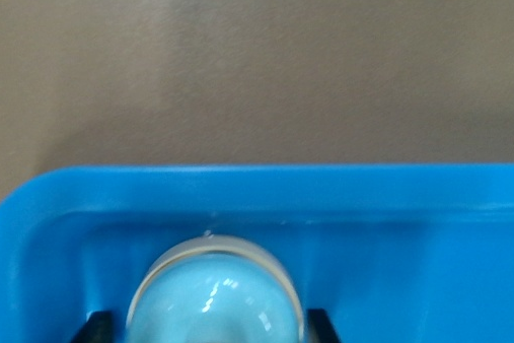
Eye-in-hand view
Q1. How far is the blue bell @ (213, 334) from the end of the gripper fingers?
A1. 1.9 in

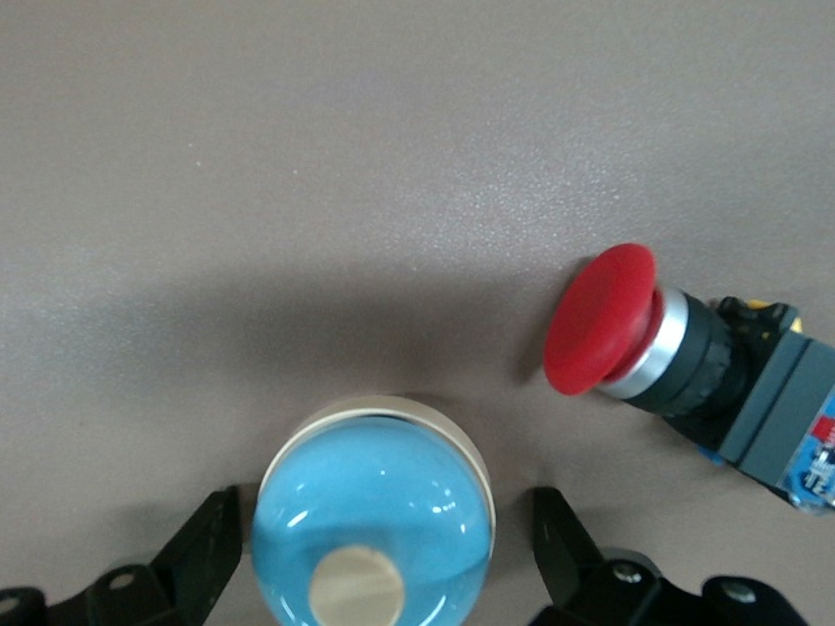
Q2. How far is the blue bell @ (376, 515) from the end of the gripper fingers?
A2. 2.3 in

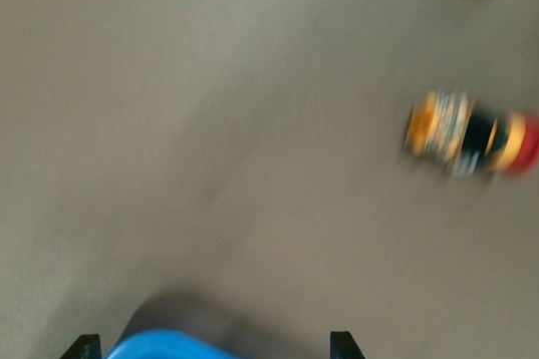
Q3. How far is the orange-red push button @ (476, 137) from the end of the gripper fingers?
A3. 7.8 in

